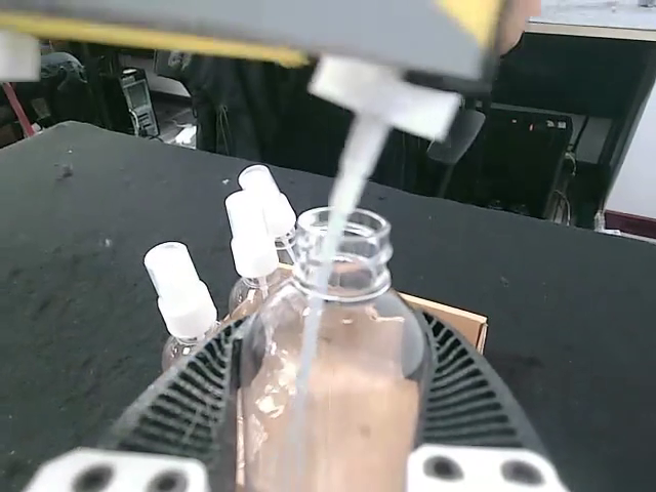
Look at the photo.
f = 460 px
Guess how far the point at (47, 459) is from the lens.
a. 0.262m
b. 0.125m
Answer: a. 0.262m
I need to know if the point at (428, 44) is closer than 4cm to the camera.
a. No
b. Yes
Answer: a. No
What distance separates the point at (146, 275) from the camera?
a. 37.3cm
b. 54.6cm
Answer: a. 37.3cm
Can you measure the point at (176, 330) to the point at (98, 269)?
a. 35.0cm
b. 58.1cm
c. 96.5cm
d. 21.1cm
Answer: d. 21.1cm
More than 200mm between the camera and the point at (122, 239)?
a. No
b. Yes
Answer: b. Yes
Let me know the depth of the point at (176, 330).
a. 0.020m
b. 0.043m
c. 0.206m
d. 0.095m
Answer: c. 0.206m
